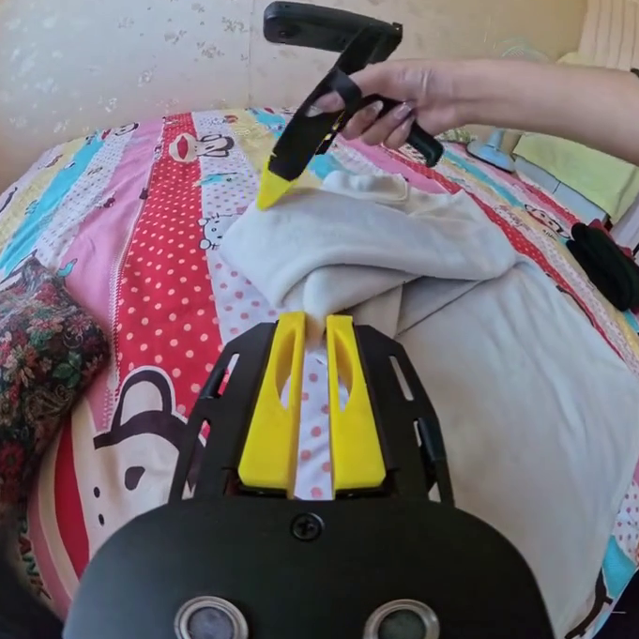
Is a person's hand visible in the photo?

Yes, a hand is reaching in from the right side.

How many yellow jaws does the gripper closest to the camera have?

Two jaws

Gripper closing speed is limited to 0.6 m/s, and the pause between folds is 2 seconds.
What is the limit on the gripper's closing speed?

The gripper's closing speed is limited to 0.6 m/s.

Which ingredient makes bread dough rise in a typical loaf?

Yeast

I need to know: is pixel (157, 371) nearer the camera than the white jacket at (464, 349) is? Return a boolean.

True

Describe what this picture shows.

Black grippers with yellow tips are being used on a white garment lying on a colourful bed, with a person's hand holding one of them.

